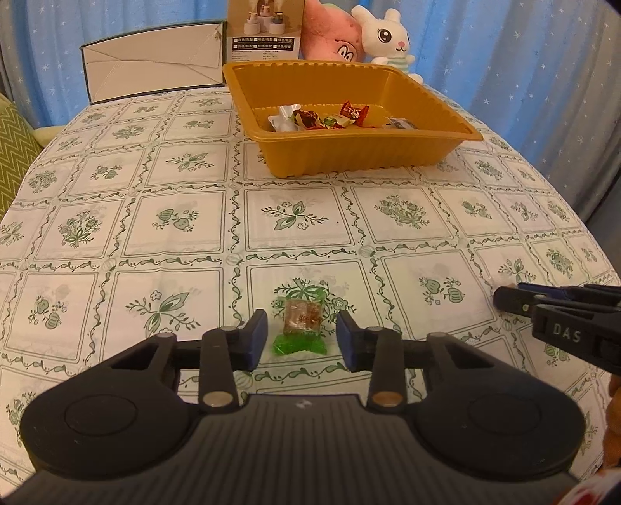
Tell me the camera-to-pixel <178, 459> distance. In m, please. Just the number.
0.039

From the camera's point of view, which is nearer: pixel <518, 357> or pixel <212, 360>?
pixel <212, 360>

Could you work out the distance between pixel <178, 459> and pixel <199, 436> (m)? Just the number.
0.008

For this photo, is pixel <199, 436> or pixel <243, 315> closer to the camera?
pixel <199, 436>

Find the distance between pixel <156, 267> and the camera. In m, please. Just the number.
0.193

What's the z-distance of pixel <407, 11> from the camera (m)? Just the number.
0.524

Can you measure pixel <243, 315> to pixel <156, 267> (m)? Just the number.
0.077

